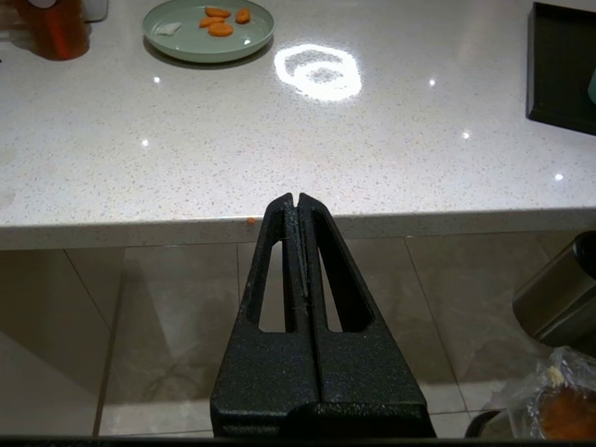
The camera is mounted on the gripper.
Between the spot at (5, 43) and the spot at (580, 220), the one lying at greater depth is the spot at (5, 43).
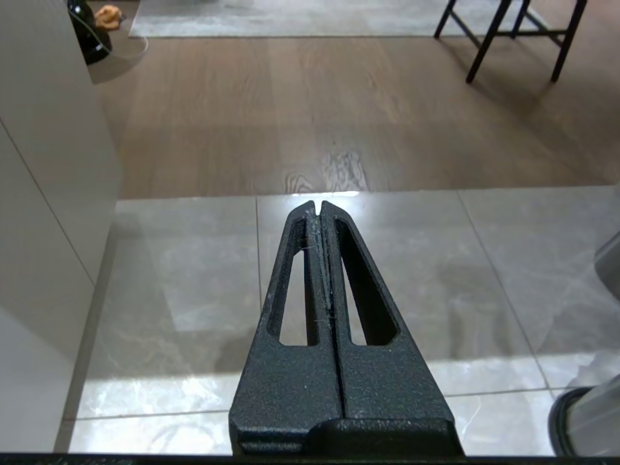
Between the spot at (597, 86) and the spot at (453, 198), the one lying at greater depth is the spot at (597, 86).
